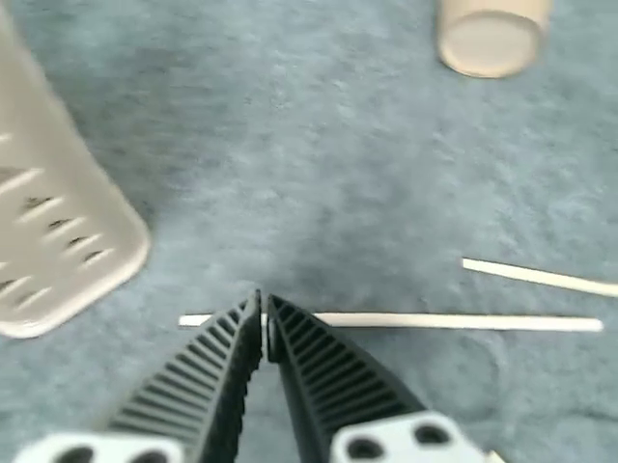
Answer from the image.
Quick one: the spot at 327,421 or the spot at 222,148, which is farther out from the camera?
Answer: the spot at 222,148
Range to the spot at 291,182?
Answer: 0.186 m
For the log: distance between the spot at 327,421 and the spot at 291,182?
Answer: 0.119 m
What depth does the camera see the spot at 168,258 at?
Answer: 0.178 m
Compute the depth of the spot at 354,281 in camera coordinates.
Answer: 0.179 m
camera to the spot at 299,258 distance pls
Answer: 0.179 m
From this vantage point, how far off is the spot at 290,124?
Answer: 0.193 m
